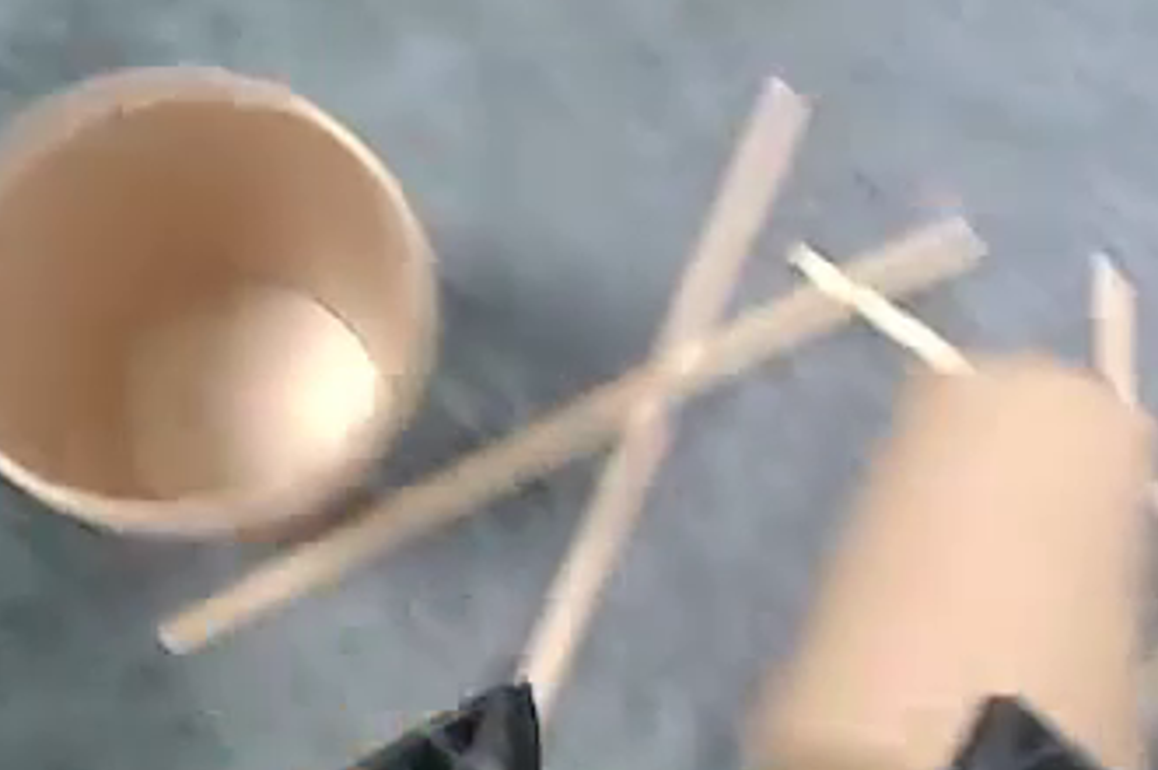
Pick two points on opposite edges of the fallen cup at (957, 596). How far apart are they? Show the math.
Physical size ≈ 6.4 cm
Edge pixels: (816, 593), (1145, 600)
Size in the image = √((1145 - 816)² + (600 - 593)²) = 329 px
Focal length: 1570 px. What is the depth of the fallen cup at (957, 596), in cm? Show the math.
Distance = focal length × physical size / size in the image = 1570 × 6.4 / 329 = 30.5 cm
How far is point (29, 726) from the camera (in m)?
0.315
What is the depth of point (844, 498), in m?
0.354
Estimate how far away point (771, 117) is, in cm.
37.0
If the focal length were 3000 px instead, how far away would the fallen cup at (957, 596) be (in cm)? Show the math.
Distance = focal length × physical size / size in the image = 3000 × 6.4 / 329 = 58.4 cm
